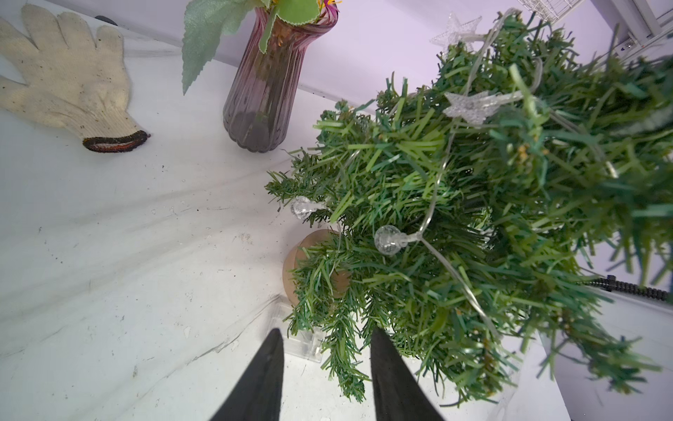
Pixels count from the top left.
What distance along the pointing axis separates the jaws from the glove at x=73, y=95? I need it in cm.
26.0 centimeters

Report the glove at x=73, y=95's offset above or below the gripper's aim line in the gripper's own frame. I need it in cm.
Up 7.2 centimeters

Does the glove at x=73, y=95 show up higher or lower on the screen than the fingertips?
Higher

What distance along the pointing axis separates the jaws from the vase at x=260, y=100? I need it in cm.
27.8 centimeters

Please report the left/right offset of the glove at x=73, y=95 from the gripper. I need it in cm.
Left 32.3 centimeters

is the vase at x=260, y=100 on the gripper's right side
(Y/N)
N

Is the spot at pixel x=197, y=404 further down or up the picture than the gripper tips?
Down

